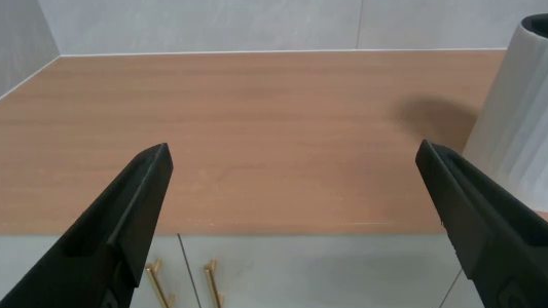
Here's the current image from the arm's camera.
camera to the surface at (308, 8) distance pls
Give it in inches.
32.2 in
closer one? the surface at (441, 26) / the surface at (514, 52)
the surface at (514, 52)
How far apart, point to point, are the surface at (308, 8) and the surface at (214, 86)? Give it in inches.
12.6 in
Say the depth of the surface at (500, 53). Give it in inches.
34.2 in
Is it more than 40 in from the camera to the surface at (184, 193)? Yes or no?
no
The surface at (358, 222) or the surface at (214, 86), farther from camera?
the surface at (214, 86)
